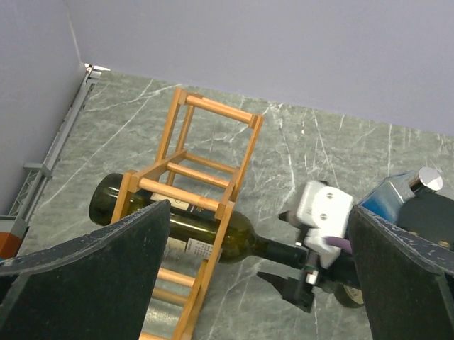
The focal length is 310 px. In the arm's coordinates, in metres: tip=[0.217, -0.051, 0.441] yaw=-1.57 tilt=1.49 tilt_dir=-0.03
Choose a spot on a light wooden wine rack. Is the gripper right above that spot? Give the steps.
Light wooden wine rack: at (140, 180)
Going straight down, the gripper lands at: (195, 326)
Offset right in the image: about -0.096 m
Offset up in the image: about 0.119 m
Image right, in the arm's axes = (cos(yaw), sin(yaw)) = (cos(-1.57), sin(-1.57)) = (0.001, -1.000)
Image up, in the arm's axes = (-sin(yaw), cos(yaw)) = (1.000, 0.001)
Move = offset right * image right + offset up * image up = -0.096 * (0.001, -1.000) + 0.119 * (1.000, 0.001) = (0.119, 0.096) m
Target = tip + move = (0.217, -0.051) + (0.119, 0.096) = (0.336, 0.045) m
Distance to move = sqrt(0.119^2 + 0.096^2) = 0.153 m
Lined up (within 0.02 m)? 0.153 >= 0.02, so no
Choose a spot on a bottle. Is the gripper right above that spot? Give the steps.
Bottle: at (194, 223)
Going straight down, the gripper lands at: (195, 326)
Offset right in the image: about -0.028 m
Offset up in the image: about 0.095 m
Image right, in the arm's axes = (cos(yaw), sin(yaw)) = (cos(-1.57), sin(-1.57)) = (0.001, -1.000)
Image up, in the arm's axes = (-sin(yaw), cos(yaw)) = (1.000, 0.001)
Move = offset right * image right + offset up * image up = -0.028 * (0.001, -1.000) + 0.095 * (1.000, 0.001) = (0.095, 0.028) m
Target = tip + move = (0.217, -0.051) + (0.095, 0.028) = (0.312, -0.023) m
Distance to move = sqrt(0.095^2 + 0.028^2) = 0.099 m
Lined up (within 0.02 m)? 0.099 >= 0.02, so no
